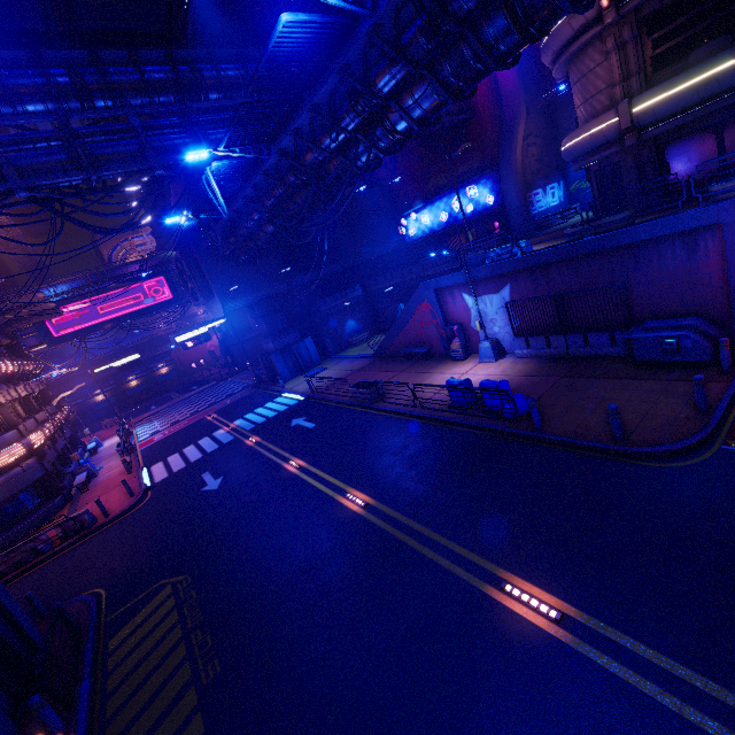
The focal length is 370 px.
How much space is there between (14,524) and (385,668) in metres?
23.6

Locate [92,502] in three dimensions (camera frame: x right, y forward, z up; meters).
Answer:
(-15.83, 21.16, -7.77)

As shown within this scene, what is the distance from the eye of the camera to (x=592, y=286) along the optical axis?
1458 centimetres

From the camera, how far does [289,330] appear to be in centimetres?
3288

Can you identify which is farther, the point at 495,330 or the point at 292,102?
the point at 495,330

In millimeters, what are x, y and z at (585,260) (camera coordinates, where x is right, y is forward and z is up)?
(8494, 14344, 4191)

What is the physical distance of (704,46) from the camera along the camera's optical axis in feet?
44.3

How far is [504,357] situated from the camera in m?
18.5

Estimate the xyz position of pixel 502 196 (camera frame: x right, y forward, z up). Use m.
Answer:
(10.51, 28.61, 13.28)

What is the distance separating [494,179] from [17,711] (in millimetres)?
35165

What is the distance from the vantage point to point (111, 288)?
40750 millimetres

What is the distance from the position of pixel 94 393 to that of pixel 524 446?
68.5 m

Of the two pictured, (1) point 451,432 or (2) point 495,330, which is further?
(2) point 495,330

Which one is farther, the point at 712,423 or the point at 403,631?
the point at 712,423

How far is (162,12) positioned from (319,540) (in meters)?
21.4

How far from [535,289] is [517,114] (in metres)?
18.7

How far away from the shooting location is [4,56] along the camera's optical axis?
13695mm

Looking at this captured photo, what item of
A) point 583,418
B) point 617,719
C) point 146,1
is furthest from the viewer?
point 146,1

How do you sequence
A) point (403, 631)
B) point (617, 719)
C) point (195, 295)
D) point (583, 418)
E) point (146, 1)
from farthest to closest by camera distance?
point (195, 295)
point (146, 1)
point (583, 418)
point (403, 631)
point (617, 719)

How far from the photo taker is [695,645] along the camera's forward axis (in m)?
5.51

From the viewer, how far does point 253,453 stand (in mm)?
19656

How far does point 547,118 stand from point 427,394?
87.2 feet

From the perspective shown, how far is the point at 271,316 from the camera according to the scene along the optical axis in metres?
32.1
